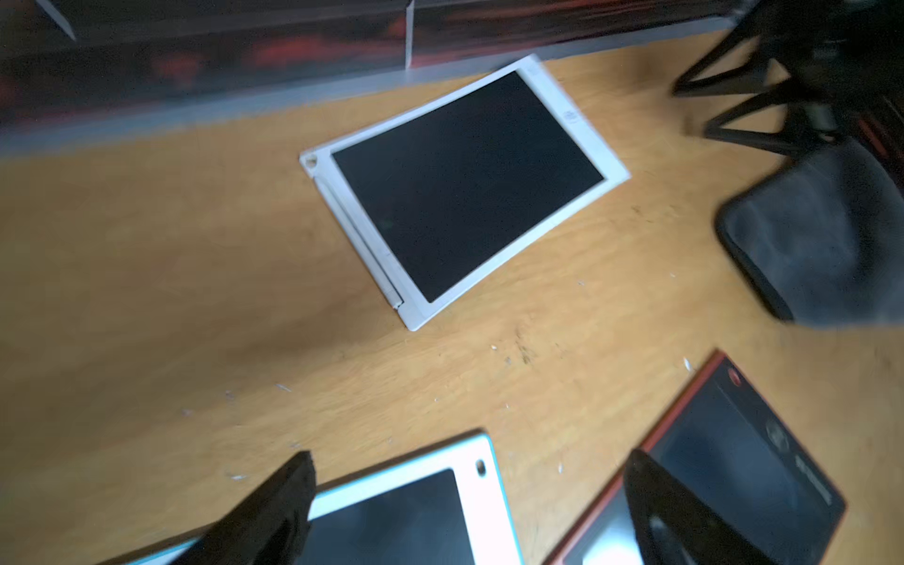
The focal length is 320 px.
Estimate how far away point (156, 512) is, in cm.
17.3
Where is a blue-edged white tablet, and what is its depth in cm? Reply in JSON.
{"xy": [416, 503], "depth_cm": 19.6}
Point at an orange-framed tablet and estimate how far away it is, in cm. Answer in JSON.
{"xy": [733, 465], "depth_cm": 24.2}
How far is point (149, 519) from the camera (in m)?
0.172
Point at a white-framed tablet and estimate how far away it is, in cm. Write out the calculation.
Pixel: (464, 181)
Edge pixels: (416, 108), (519, 252)
Apparent size = √((519 - 416)² + (252 - 108)²) = 177 px
Real size ≈ 15.3 cm
Depth = focal length × real size / apparent size = 320 × 15.3 / 177 = 27.7 cm
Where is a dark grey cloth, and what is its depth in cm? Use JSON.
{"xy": [822, 235], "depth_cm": 30.3}
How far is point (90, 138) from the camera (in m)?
0.225
